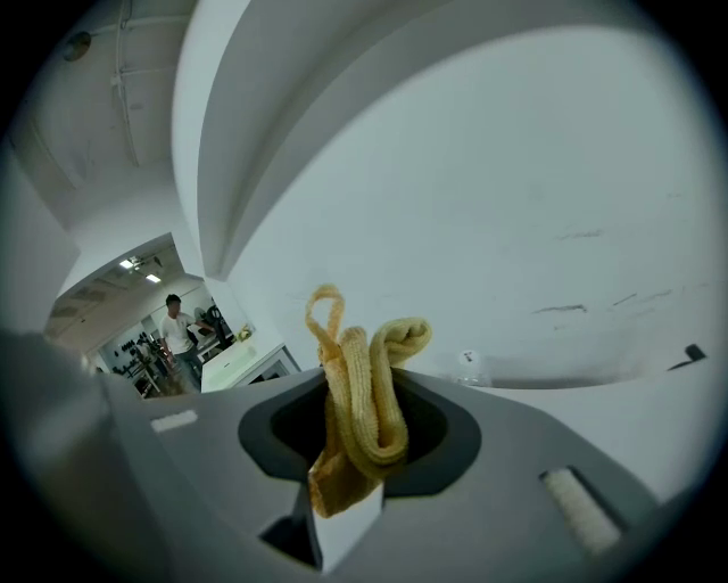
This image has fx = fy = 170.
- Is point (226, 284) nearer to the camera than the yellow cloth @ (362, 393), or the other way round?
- The yellow cloth @ (362, 393) is in front.
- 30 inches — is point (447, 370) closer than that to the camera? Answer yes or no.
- yes
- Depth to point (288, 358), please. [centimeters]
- The camera is 103.7 centimeters from point (288, 358).
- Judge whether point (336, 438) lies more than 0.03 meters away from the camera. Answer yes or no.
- yes
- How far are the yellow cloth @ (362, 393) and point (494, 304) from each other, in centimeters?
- I get 23.7 centimeters.
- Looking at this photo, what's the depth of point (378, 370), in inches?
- Point (378, 370) sits about 3.7 inches away.
